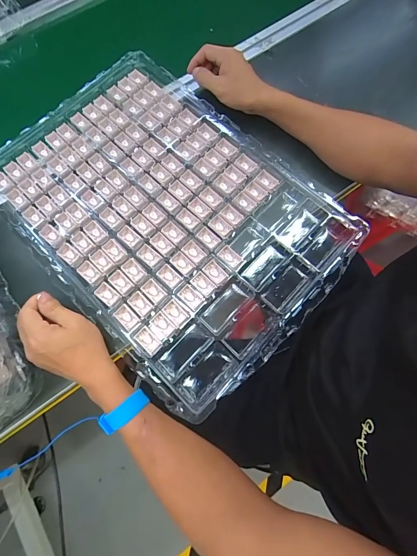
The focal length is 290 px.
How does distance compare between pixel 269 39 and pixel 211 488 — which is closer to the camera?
pixel 211 488

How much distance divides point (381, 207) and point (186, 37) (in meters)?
0.844

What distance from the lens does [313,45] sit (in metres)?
0.546

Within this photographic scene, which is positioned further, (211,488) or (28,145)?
(28,145)

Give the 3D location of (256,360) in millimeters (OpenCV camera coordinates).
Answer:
(62, 106, 395)

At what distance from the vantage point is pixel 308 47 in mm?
544

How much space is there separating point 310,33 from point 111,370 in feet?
2.213

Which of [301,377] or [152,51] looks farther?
[152,51]

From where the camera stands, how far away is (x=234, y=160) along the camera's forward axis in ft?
1.491

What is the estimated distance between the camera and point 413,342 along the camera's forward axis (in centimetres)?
26.9

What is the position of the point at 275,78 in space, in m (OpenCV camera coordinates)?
(0.136, -0.408, 0.572)

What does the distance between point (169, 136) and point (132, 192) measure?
11.6 cm

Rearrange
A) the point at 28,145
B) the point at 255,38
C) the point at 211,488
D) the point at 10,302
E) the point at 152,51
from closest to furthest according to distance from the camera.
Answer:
1. the point at 211,488
2. the point at 10,302
3. the point at 28,145
4. the point at 255,38
5. the point at 152,51

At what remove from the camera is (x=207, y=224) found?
43.0 cm

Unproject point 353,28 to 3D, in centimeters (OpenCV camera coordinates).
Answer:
(28.4, -49.2, 55.0)

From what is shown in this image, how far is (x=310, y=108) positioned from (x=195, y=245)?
264mm

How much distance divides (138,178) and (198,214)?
116 millimetres

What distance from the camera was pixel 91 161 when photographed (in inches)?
17.65

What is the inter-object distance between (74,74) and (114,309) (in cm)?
72.5

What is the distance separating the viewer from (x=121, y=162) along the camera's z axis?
45.2 centimetres

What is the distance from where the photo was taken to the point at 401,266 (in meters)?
0.353

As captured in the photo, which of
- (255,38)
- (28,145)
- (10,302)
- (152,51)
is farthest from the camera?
(152,51)

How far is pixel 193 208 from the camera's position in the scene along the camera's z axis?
0.439 m
